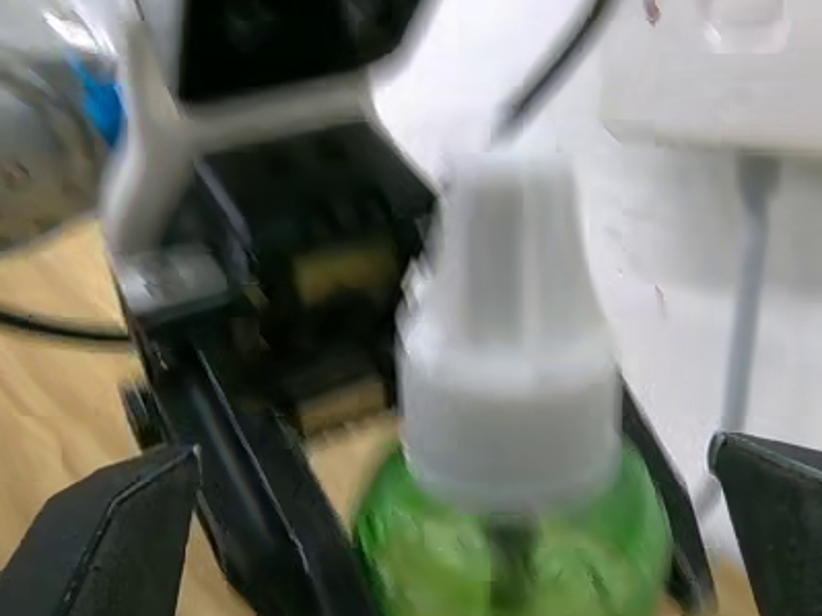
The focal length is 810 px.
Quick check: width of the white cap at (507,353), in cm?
Somewhere near 2.5 cm.
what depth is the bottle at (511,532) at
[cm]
The camera is 10.1 cm from the bottle at (511,532).
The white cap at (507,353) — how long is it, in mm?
Maybe 43 mm.
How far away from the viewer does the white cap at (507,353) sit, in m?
0.092 m, roughly.
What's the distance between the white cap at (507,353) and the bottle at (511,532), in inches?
About 0.9 in, straight-line.
